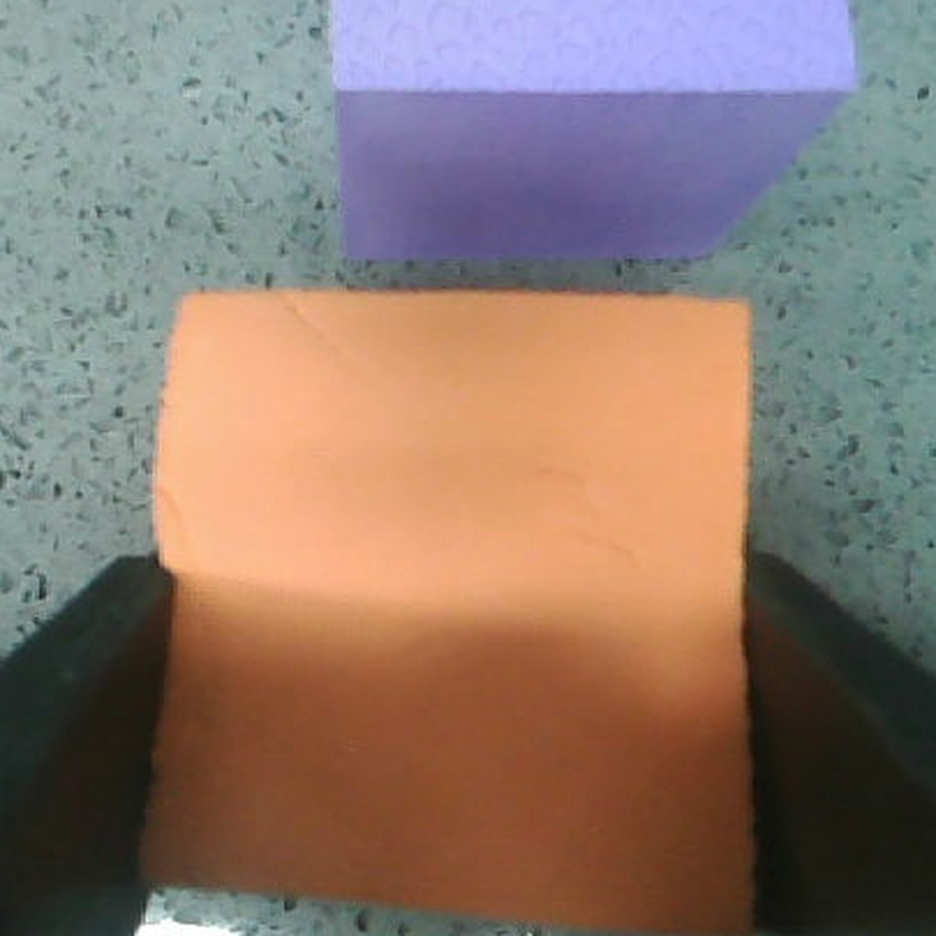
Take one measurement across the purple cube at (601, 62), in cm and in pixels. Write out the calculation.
True span ≈ 5.9 cm
Edge pixels: (336, 62), (853, 62)
Span in pixels = 853 - 336 = 517 px
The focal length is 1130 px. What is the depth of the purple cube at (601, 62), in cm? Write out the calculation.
Depth = focal length × true span / span in pixels = 1130 × 5.9 / 517 = 12.9 cm
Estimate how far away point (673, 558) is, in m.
0.108
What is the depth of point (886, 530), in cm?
18.0
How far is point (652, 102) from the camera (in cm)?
13.1
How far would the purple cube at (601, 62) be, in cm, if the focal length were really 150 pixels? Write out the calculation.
Depth = focal length × true span / span in pixels = 150 × 5.9 / 517 = 1.7 cm
